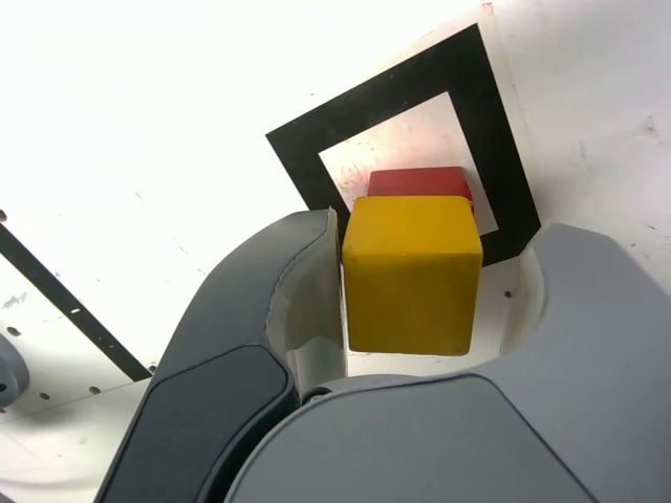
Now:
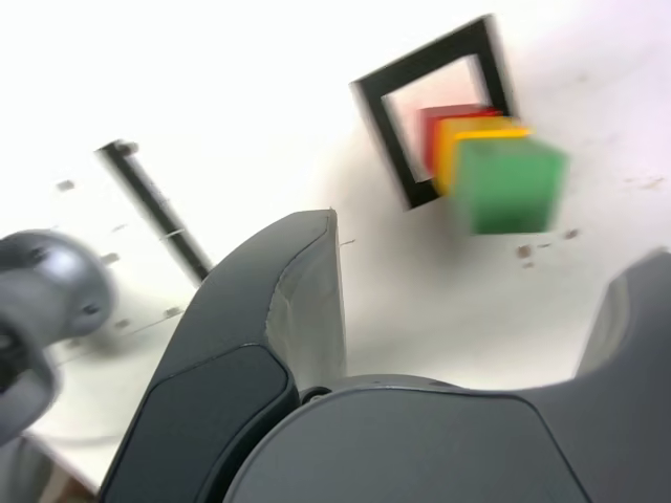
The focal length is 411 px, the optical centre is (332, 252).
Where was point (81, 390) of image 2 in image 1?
[19, 451]
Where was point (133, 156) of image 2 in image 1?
[4, 226]
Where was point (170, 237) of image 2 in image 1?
[72, 314]
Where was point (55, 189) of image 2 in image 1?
out of view
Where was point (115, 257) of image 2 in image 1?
[16, 332]
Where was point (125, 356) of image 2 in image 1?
[56, 426]
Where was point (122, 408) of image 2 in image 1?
[66, 471]
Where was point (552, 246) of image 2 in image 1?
hidden
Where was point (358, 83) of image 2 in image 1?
[271, 136]
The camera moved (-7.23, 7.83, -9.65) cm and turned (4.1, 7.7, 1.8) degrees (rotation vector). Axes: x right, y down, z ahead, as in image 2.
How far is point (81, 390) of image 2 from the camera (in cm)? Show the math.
Match in image 1: (19, 451)
Lens distortion: small
Without the rotation = (19, 451) rotated by (-4.1, -7.7, -1.8) degrees = (-87, 530)
Shift in x = -87 - 81 = -168 px
Pixels from centre = -87 - 332 = -419 px
Depth = (focal length * move right - pixels from centre * move ahead) / shift = (411 * (-7.23) - (-419) * (-9.65)) / (-168) = (-2971.53 - 4043.35) / (-168) = -7014.88 / (-168) = 41.8 cm
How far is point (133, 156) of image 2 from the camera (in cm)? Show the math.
Match in image 1: (4, 226)
Lens distortion: small
Without the rotation = (4, 226) rotated by (-4.1, -7.7, -1.8) degrees = (-98, 267)
Shift in x = -98 - 133 = -231 px
Pixels from centre = -98 - 332 = -430 px
Depth = (focal length * move right - pixels from centre * move ahead) / shift = (411 * (-7.23) - (-430) * (-9.65)) / (-231) = (-2971.53 - 4149.5) / (-231) = -7121.03 / (-231) = 30.8 cm
